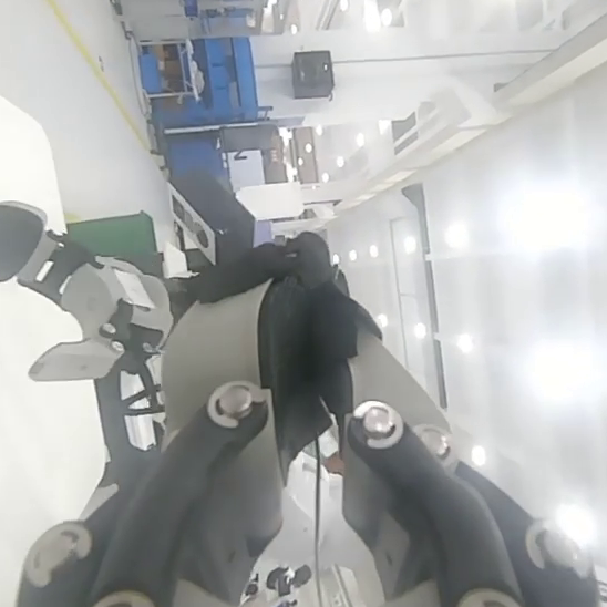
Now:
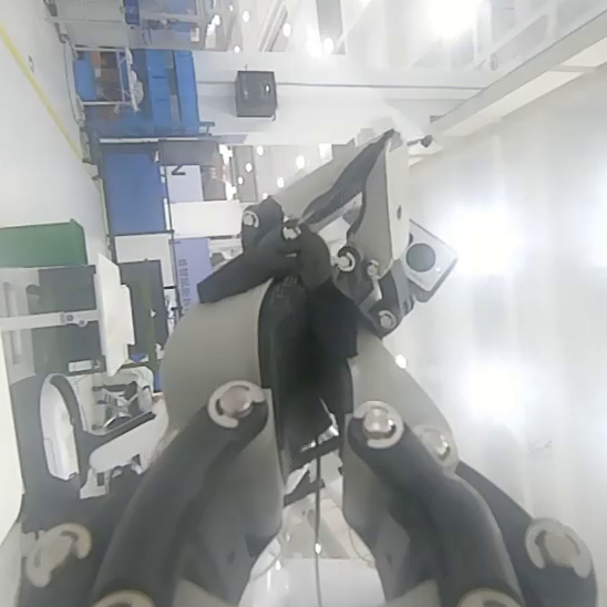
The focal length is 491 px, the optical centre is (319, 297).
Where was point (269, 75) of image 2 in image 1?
[326, 55]
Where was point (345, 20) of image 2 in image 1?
out of view
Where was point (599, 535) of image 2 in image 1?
out of view
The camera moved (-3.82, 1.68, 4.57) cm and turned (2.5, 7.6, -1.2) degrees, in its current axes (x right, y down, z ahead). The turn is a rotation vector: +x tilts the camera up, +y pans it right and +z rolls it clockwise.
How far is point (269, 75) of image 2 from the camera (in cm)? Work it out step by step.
Same point in image 1: (326, 55)
Lens distortion: small
Corrected for the turn = (326, 55) rotated by (-2.5, -7.6, 1.2) degrees = (266, 79)
Parallax in y = 79 - 75 = 4 px, too small to triangulate
Estimated depth: about 488.5 cm
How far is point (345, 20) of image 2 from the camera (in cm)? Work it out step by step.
Same point in image 1: out of view, so can't triangulate
Estimated depth: about 629.8 cm
